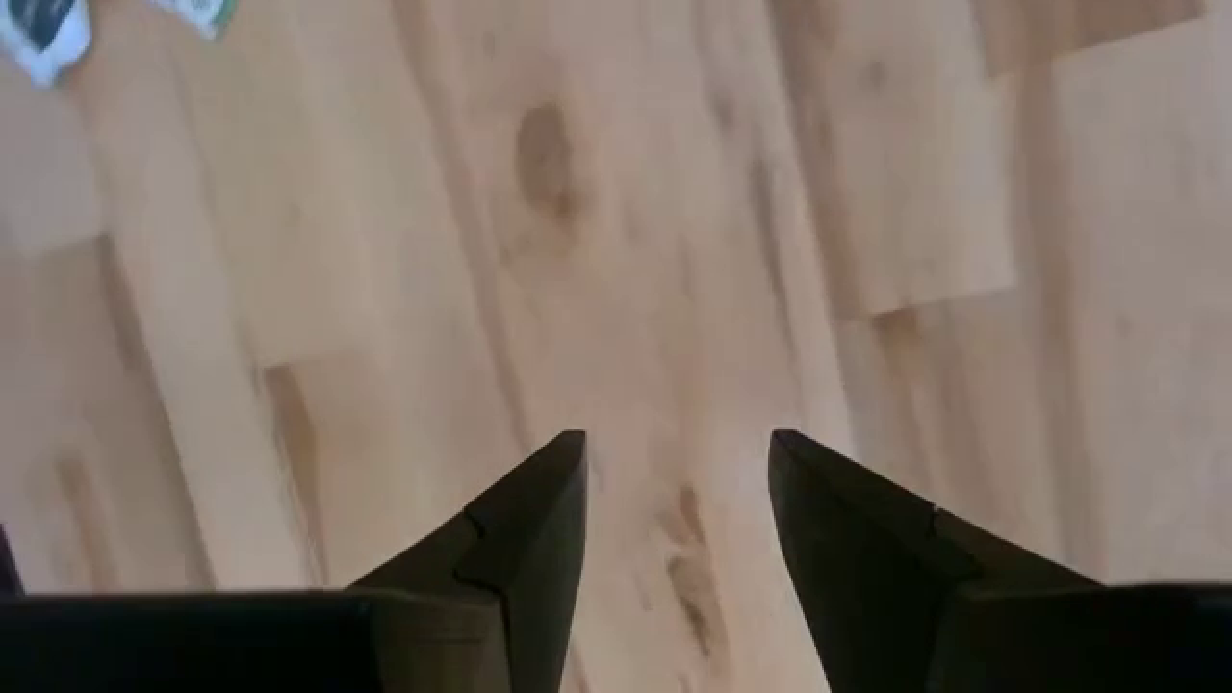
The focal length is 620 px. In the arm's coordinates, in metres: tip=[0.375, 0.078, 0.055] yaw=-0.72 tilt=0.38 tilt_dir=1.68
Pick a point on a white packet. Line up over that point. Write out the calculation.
White packet: pixel (49, 49)
Going straight down, the gripper lands at: (732, 393)
Gap right in the picture ≈ -0.218 m
Gap up in the picture ≈ 0.105 m
Picture right, in the arm's axes = (cos(yaw), sin(yaw)) = (cos(-0.72), sin(-0.72)) = (0.752, -0.659)
Picture up, in the arm's axes = (-sin(yaw), cos(yaw)) = (0.659, 0.752)
Move = gap right × picture right + gap up × picture up = -0.218 × (0.752, -0.659) + 0.105 × (0.659, 0.752) = (-0.095, 0.223) m
Target = tip + move = (0.375, 0.078) + (-0.095, 0.223) = (0.280, 0.301) m
Distance to move = √((-0.095)² + 0.223²) = 0.242 m
Lined up already (within 0.02 m)? 0.242 ≥ 0.02, so no
